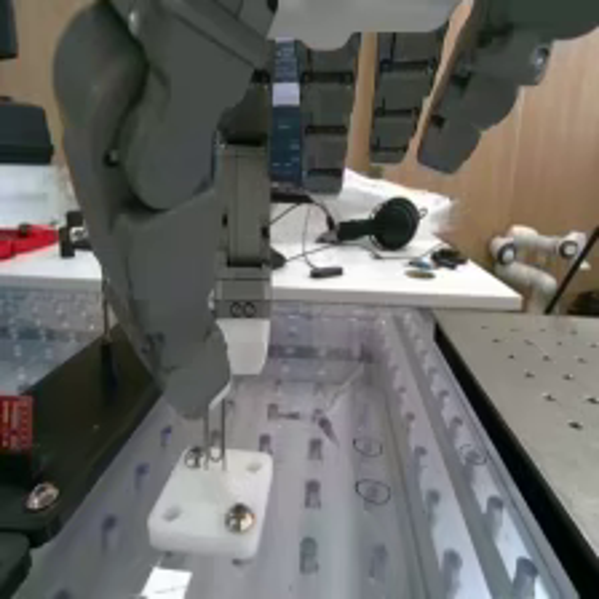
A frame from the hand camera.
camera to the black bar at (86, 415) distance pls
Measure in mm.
Roughly 180 mm from the viewpoint.
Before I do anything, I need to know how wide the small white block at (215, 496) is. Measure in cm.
The small white block at (215, 496): about 4 cm.
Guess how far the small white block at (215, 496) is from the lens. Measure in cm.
Roughly 14 cm from the viewpoint.
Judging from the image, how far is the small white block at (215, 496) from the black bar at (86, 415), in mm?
Straight line: 85 mm.
